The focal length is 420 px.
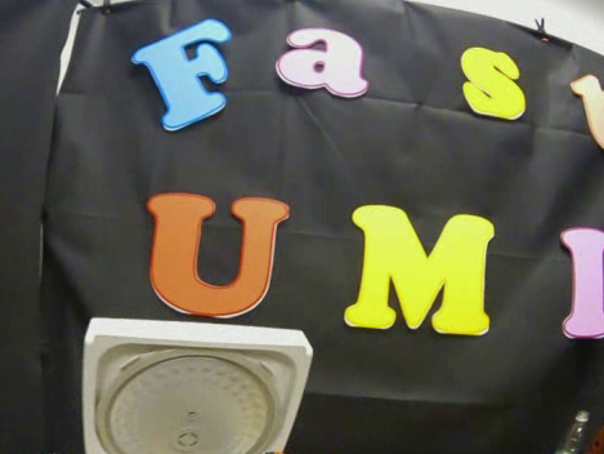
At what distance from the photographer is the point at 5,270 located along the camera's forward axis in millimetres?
686

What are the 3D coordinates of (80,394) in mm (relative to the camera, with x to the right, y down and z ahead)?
(-492, 435, 764)

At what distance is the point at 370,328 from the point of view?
0.831m

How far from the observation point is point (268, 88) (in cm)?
92.7

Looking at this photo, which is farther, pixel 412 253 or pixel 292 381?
pixel 412 253

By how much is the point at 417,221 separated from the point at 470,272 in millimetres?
171

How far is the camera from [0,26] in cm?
64.1

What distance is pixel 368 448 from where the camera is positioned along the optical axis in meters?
0.767

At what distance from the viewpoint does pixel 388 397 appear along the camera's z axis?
790mm

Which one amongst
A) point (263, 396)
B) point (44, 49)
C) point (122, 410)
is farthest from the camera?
point (44, 49)

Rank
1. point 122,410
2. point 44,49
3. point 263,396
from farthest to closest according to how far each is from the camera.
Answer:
1. point 44,49
2. point 263,396
3. point 122,410

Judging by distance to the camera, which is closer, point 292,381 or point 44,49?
point 292,381

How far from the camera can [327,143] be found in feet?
2.985

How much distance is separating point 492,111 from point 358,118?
0.343m

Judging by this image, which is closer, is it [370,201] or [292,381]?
[292,381]

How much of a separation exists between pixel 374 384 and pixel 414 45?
0.900m

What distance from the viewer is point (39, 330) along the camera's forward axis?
2.515 ft

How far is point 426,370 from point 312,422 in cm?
27.4

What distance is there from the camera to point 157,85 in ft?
2.985

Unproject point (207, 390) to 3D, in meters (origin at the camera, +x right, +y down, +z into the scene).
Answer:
(-0.084, 0.177, 0.358)

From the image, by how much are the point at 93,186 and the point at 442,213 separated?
780 millimetres

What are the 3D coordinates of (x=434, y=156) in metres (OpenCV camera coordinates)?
(0.306, -0.182, 0.887)

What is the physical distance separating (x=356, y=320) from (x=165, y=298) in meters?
0.409
